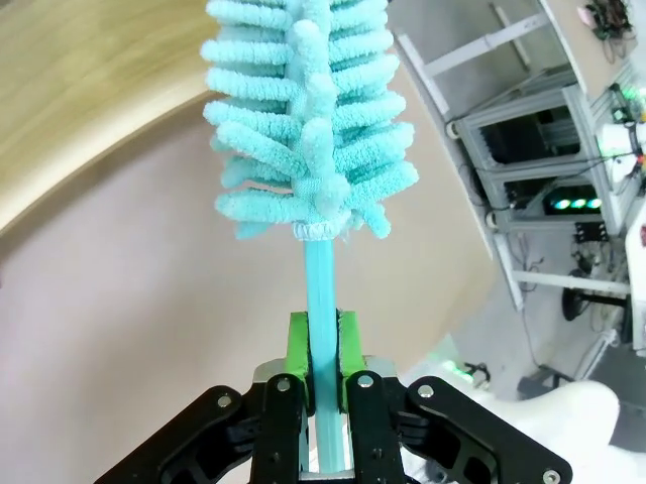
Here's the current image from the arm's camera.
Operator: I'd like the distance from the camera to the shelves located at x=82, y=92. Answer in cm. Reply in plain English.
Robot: It's about 18.2cm away.
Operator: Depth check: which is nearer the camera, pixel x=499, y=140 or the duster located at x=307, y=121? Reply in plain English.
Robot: The duster located at x=307, y=121 is the nearer one.
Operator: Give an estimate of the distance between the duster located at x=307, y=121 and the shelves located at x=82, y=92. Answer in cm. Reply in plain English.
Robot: I get 18.2cm.
